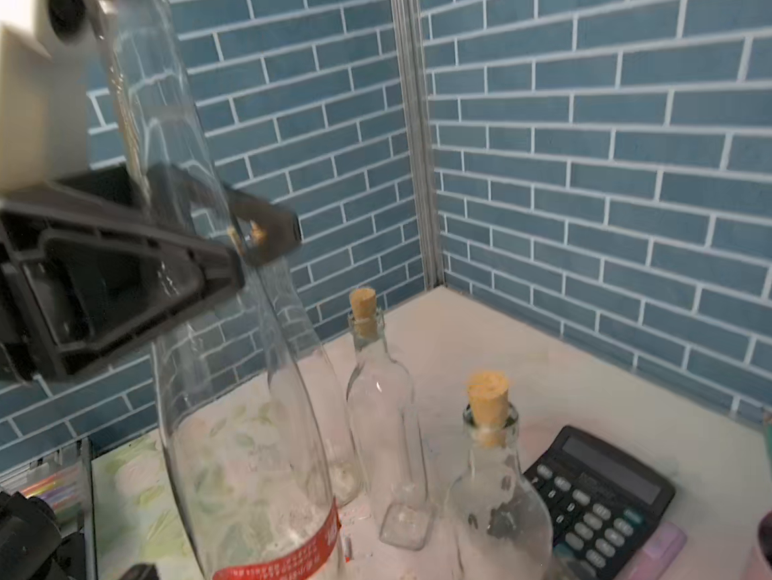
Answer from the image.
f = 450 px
**60 cm forward along the gripper axis — would that still leave it short of the bottle at (380, 390)?
Options: No | Yes**
No

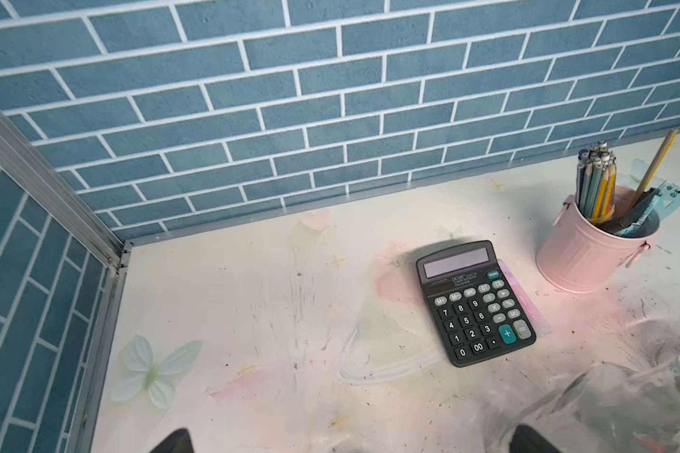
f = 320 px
**10 cm forward along the gripper axis — would that still leave it short of the bottle at (620, 420)?
Options: Yes | No**
No

